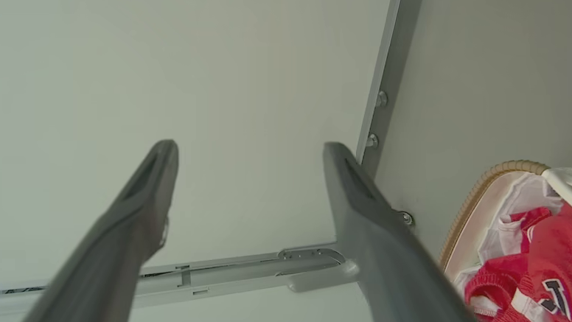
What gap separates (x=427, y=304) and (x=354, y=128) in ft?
2.513

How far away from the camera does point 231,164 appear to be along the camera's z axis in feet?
2.576

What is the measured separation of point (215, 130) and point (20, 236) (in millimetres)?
483

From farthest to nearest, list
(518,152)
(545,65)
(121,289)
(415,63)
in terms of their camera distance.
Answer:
(415,63)
(518,152)
(545,65)
(121,289)

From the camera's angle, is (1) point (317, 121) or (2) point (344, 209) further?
(1) point (317, 121)

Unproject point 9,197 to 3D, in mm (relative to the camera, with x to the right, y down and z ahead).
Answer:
(-548, 76, 657)

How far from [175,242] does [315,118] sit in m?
0.446

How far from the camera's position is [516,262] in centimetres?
47.8

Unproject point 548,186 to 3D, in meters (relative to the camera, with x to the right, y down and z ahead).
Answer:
(0.263, 0.025, 0.399)

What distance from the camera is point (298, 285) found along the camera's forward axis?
859 mm

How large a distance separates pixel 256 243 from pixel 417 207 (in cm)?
39.2

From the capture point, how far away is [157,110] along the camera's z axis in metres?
0.663

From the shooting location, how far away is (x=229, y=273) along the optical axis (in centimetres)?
92.8

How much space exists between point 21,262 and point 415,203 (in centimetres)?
87.6

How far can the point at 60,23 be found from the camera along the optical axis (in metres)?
0.521

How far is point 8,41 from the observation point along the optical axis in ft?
1.659

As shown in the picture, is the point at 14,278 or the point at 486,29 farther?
the point at 14,278

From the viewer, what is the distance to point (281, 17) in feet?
2.062

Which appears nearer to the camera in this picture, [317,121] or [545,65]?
[545,65]

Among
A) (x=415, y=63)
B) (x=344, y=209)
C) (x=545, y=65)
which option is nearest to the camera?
(x=344, y=209)

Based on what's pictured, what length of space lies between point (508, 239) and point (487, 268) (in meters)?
0.046

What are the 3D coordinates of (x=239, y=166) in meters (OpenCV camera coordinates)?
(-0.101, 0.011, 0.794)

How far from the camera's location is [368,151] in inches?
37.80
